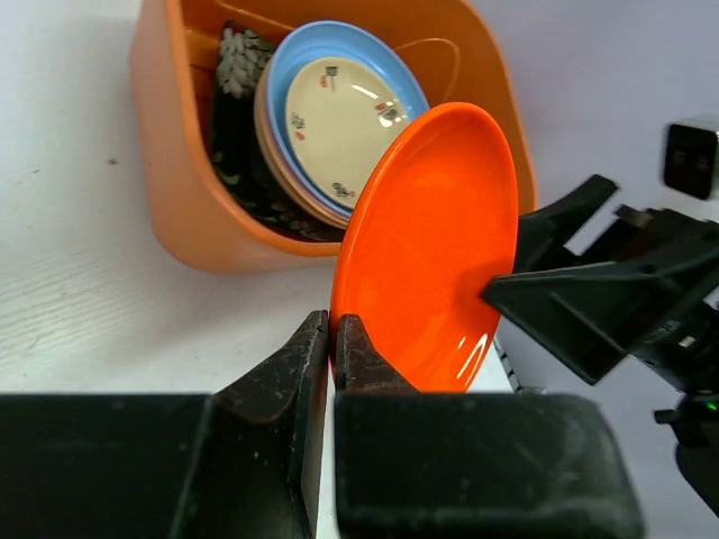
Could you estimate how far the cream plate at (342,124) is from the camera in cm? No need to be exact. Use a full sentence.

The distance between the camera and the cream plate at (342,124) comes out to 43 cm.

Would you say point (353,190) lies more than 20 cm from where the camera is? (Y/N)

Y.

In terms of distance to the camera, which is greater: point (456,311) or point (683,469)? Use a full sentence.

Of point (456,311) and point (683,469), the camera is farther from point (683,469).

